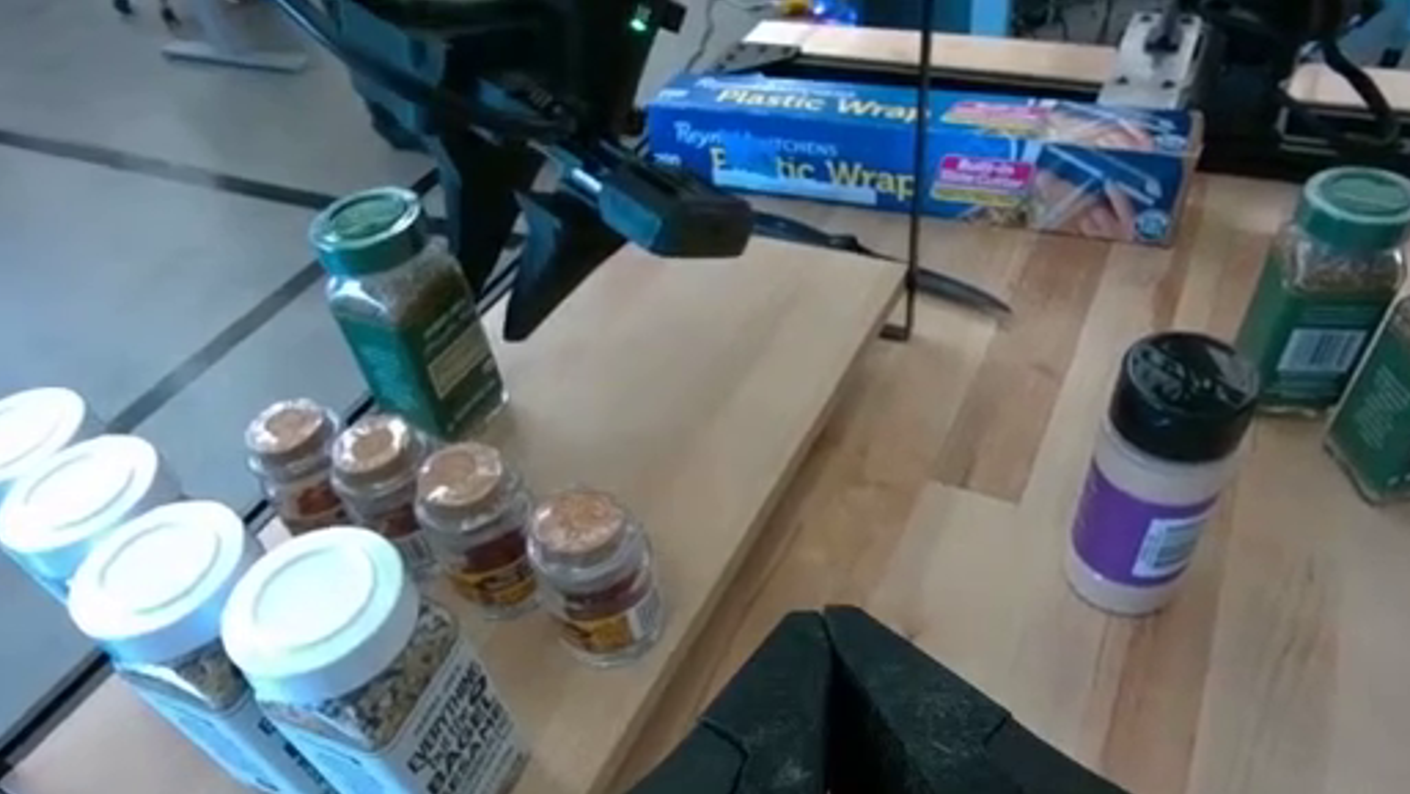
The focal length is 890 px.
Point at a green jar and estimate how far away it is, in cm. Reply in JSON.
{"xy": [413, 306], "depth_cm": 34.9}
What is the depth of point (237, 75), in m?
3.21
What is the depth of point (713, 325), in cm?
45.1
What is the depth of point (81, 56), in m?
3.45
